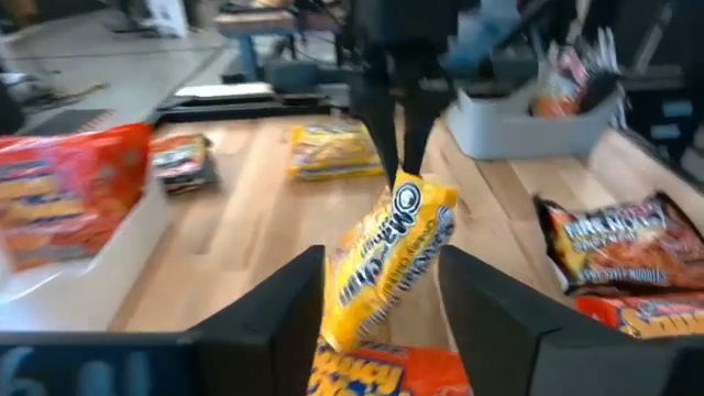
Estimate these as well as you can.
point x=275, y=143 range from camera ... 0.554 metres
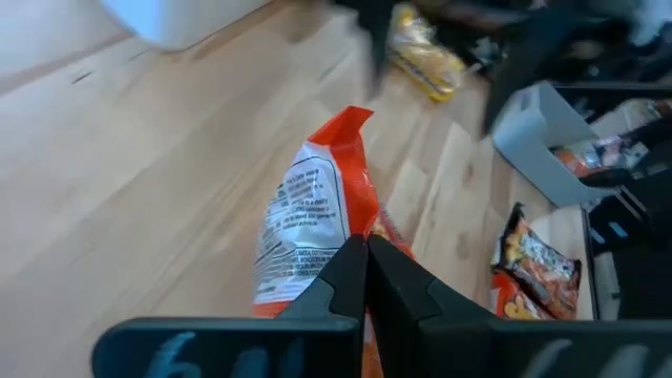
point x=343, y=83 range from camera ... 0.401 metres
